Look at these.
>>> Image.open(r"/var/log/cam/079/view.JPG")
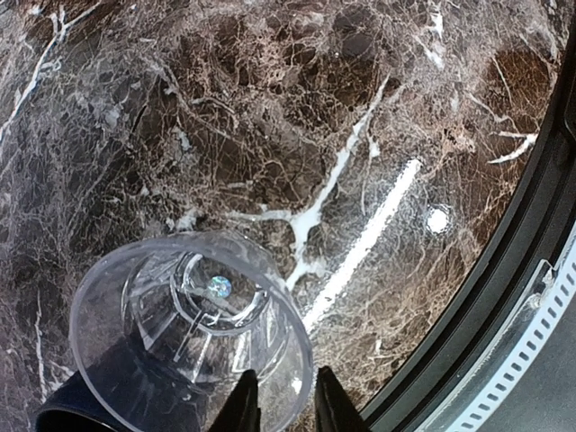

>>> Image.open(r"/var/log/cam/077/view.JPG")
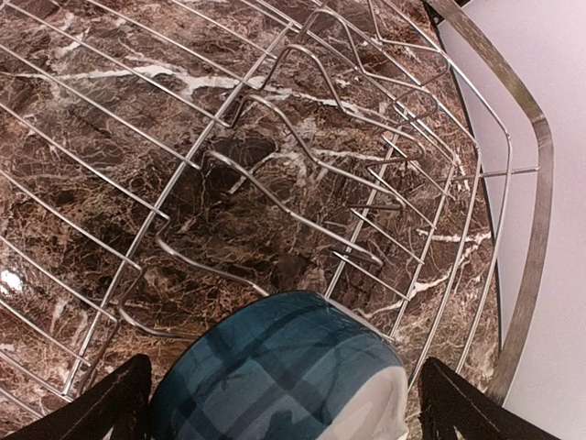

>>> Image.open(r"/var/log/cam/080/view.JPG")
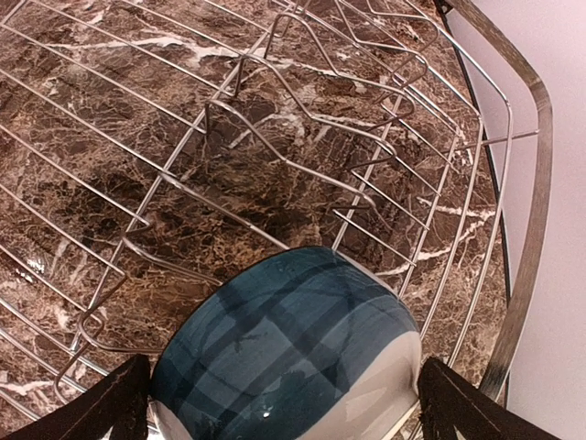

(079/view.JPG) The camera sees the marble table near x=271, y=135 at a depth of 16.6 centimeters.
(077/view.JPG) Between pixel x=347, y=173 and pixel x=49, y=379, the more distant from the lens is pixel x=347, y=173.
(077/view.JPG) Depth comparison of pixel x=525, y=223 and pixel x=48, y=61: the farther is pixel x=525, y=223.
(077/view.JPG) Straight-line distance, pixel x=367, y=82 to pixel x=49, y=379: 32.3 centimeters.
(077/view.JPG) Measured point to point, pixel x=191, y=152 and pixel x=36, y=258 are 11.9 centimeters apart.
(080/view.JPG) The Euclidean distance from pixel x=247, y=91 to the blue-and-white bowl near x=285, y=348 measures 19.0 centimeters.
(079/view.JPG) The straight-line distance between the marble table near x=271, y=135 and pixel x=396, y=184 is 7.7 centimeters.
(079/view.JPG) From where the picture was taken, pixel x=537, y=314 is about 17.9 centimeters away.
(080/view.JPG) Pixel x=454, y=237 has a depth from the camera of 25.2 centimeters.
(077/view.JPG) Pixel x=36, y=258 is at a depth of 14.6 centimeters.
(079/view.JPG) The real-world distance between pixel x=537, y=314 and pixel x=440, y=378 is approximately 9.8 centimeters.
